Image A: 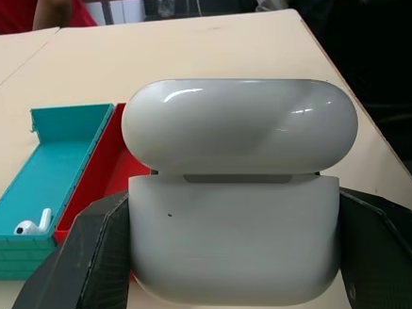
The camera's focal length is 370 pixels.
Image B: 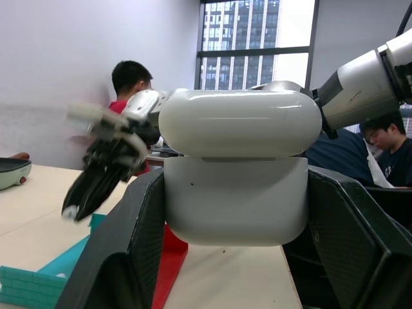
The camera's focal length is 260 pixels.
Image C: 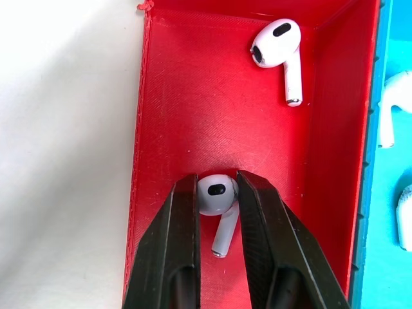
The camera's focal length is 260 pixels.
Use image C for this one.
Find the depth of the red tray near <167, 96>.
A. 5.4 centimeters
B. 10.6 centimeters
B
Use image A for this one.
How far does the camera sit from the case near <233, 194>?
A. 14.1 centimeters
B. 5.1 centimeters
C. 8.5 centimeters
C
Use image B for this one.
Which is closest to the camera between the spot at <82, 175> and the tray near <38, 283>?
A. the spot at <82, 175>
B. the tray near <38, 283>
B
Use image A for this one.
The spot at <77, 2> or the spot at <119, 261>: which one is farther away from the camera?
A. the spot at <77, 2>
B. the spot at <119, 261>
A
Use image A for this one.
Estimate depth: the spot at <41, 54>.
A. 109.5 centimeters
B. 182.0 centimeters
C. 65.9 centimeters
C
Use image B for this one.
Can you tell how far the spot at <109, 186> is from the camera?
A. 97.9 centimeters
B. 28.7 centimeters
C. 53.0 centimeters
B
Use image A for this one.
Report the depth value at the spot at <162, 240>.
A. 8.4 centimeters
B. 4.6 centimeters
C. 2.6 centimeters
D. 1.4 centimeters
A
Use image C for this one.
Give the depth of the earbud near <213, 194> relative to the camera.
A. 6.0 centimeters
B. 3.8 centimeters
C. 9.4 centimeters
C
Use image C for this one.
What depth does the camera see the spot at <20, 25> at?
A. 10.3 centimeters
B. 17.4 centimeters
A
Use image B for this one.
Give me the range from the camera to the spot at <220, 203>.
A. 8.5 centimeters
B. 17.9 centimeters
A
